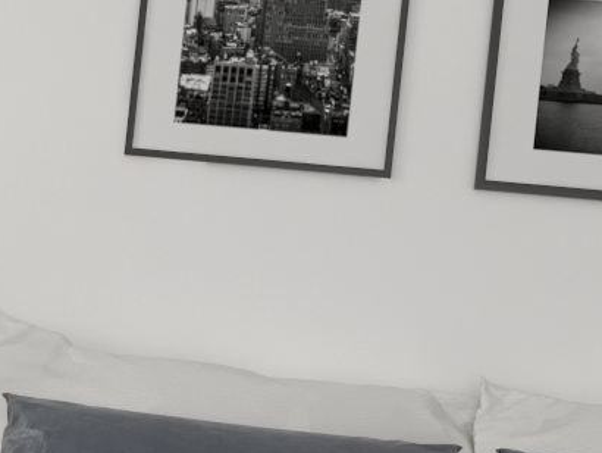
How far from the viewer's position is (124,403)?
2338mm

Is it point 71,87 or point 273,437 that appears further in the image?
point 71,87

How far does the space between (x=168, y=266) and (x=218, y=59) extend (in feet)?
1.44

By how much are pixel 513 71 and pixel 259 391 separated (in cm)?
85

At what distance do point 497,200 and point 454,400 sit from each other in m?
0.42

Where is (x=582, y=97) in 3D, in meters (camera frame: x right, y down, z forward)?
(0.55, -0.25, 2.71)

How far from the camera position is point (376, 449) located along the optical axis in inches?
86.8

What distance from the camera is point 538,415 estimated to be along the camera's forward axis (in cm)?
250

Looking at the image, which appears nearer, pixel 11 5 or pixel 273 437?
pixel 273 437

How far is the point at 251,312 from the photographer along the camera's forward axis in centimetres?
267

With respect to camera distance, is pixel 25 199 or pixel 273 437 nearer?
pixel 273 437

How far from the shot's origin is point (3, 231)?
8.80ft

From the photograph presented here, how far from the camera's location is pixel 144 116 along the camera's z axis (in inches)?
106

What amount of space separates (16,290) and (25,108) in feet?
1.26

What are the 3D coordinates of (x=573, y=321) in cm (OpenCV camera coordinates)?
(54, 19, 268)

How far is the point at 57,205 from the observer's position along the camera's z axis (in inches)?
106

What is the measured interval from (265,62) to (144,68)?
248mm

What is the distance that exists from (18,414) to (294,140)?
0.83 meters

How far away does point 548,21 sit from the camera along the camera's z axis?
2.72 meters

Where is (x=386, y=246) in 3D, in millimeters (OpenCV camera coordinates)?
(171, 41, 2689)

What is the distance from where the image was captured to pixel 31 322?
8.75 ft
